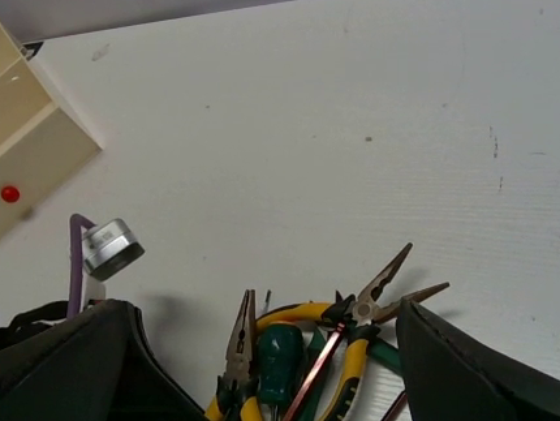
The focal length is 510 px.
Using depth, how far is the spot at x=41, y=18 from the spot at x=141, y=130? Roughly is fine. Answer: 355 mm
What is the distance between the camera and the spot at x=504, y=26? Roughly is fine. Answer: 492 mm
How far off is the spot at x=41, y=18 from whoever took this picture? Roughly is fine. Answer: 823 mm
Quick one: the spot at x=410, y=206 or the spot at x=258, y=376, which is farther out from the camera? Answer: the spot at x=410, y=206
So how far is the spot at x=258, y=376 from the spot at x=124, y=127? Roughly is fine. Answer: 393 mm
Please compare the spot at x=166, y=31 and the spot at x=141, y=130 and say which is nearer to the camera. Answer: the spot at x=141, y=130
What is the depth value of the spot at x=124, y=127? Roughly is fine. Answer: 638 mm
